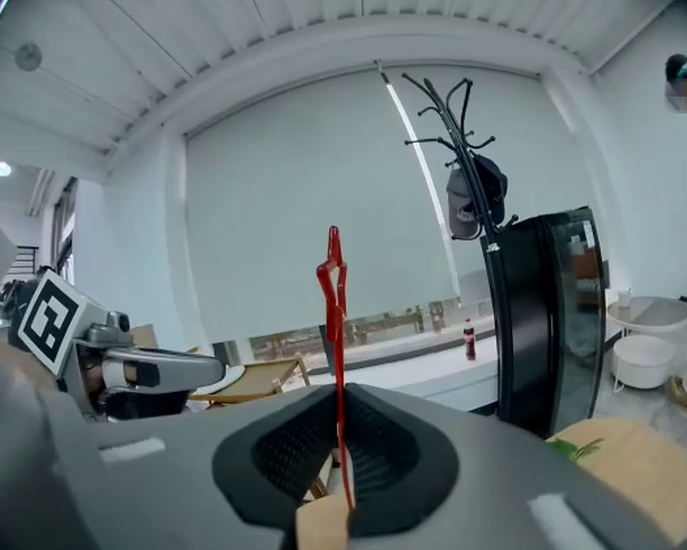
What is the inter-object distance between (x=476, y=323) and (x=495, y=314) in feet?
1.44

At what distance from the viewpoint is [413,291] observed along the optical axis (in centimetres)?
111.2

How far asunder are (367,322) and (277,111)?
1.68 metres

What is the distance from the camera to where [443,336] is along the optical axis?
118.9cm

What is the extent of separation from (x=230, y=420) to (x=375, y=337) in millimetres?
1269

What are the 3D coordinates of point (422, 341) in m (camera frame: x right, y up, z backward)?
(0.521, -0.436, -1.208)

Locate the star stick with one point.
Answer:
(335, 337)

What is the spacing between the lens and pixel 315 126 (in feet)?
3.91

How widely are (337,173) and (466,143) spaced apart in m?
0.77

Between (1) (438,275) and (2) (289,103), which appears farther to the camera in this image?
(2) (289,103)

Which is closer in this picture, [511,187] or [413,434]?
[413,434]

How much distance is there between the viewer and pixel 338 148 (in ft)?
3.84

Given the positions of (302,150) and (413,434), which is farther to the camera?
(302,150)

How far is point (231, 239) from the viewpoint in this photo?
1.25m

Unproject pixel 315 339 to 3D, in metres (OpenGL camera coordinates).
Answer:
(-0.192, -0.435, -1.297)

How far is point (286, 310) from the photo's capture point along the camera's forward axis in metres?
1.20

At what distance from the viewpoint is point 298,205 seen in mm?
1196

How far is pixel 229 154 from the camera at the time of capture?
1.27m
